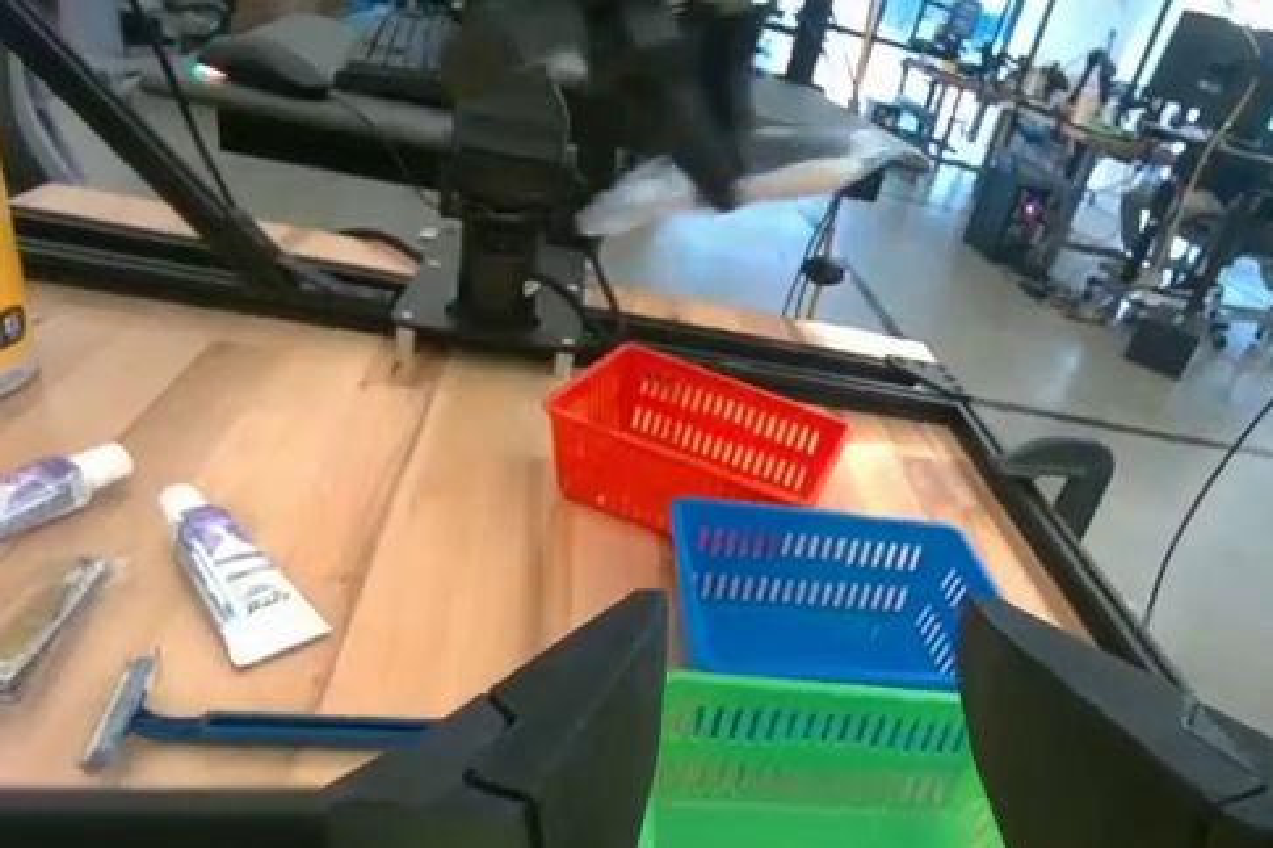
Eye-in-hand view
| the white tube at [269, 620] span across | 2.9 centimetres |
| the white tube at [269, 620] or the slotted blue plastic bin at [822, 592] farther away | the slotted blue plastic bin |
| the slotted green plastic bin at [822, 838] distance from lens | 32.0 centimetres |
